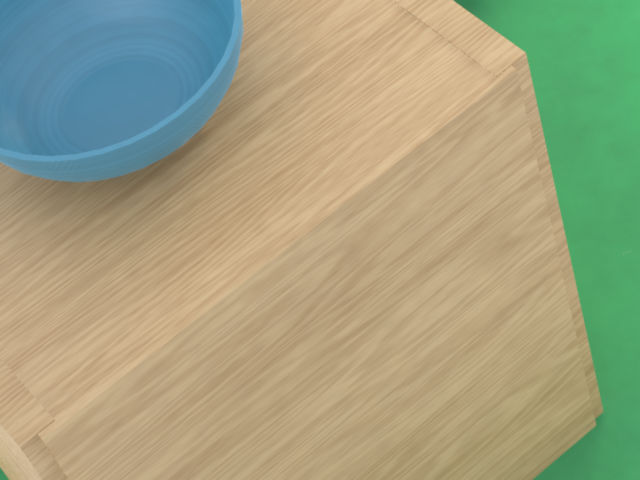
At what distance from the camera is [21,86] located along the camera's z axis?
2.853 ft

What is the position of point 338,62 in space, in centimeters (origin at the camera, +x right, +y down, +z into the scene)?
(0.8, -8.0, 85.0)

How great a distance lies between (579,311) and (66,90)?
292 mm

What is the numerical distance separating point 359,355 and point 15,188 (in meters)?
0.174

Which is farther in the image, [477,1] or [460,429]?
[477,1]

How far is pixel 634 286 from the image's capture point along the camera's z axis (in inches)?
43.41

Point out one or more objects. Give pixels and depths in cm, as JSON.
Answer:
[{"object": "bowl", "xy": [110, 81], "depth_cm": 87.1}]

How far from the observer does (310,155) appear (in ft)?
2.692

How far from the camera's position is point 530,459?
40.45 inches

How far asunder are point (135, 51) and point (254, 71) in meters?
0.060

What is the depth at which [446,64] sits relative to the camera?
0.834 m

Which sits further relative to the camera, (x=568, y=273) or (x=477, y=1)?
(x=477, y=1)

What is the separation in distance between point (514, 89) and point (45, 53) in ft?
0.719

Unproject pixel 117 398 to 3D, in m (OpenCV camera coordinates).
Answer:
(-0.083, 0.065, 0.778)

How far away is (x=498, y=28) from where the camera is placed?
4.102 ft

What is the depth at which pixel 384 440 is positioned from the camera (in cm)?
92.4

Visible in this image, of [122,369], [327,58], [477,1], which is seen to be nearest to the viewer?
[122,369]

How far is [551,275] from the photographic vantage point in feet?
3.070
